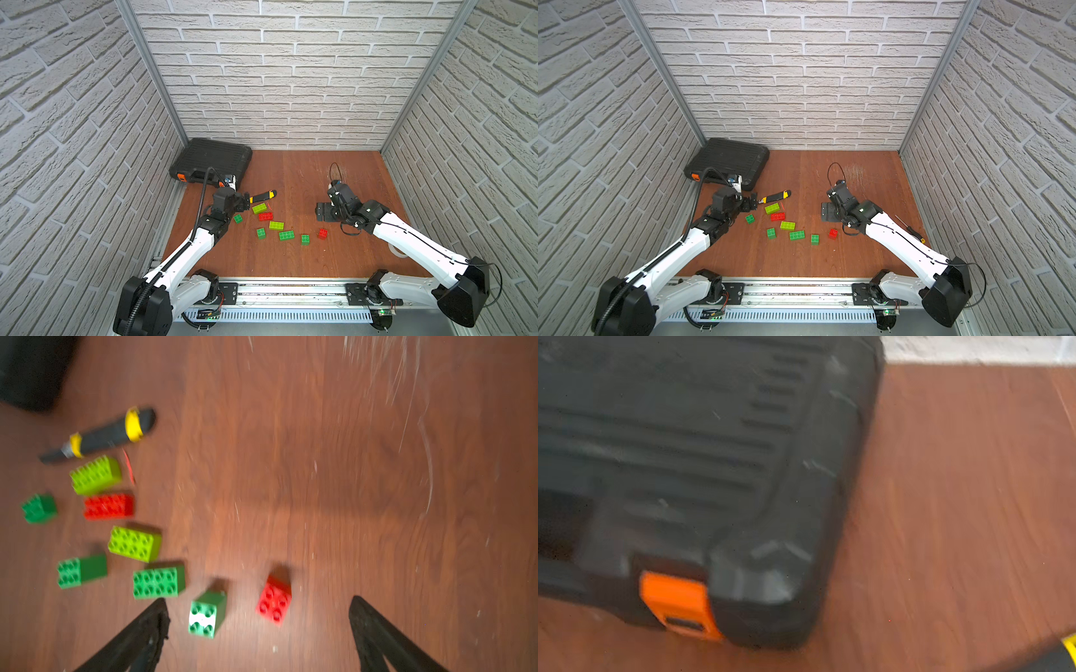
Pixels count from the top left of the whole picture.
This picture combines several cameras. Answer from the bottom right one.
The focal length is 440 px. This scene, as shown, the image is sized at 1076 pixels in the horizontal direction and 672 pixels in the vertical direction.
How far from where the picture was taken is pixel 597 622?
0.312m

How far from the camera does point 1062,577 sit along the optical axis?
0.293 meters

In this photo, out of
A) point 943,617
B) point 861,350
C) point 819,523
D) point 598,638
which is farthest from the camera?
point 861,350

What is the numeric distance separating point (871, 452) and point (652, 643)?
8.85 inches

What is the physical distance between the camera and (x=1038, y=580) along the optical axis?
0.962 feet

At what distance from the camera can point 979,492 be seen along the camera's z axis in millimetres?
352

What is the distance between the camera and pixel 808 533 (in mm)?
245

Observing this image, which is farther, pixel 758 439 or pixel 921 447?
pixel 921 447

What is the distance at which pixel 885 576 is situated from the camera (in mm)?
309

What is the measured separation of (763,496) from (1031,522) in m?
0.213

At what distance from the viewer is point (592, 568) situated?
0.815 feet

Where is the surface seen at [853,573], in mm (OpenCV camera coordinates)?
(36, 49, 314)

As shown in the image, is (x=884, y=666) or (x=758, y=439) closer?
(x=884, y=666)

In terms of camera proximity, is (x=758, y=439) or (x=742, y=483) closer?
(x=742, y=483)

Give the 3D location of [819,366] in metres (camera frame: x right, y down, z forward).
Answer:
(0.012, -0.091, 0.336)

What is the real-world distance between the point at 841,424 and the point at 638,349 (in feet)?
0.550

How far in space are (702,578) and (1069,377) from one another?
0.418 metres

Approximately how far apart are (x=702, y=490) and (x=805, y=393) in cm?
10.1

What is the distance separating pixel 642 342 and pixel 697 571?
0.666ft

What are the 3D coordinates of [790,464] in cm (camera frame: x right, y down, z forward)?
(-0.8, -2.1, 27.6)

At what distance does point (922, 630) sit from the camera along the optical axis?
280mm

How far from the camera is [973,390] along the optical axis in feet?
1.432

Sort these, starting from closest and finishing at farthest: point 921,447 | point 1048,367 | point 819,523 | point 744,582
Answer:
point 744,582
point 819,523
point 921,447
point 1048,367
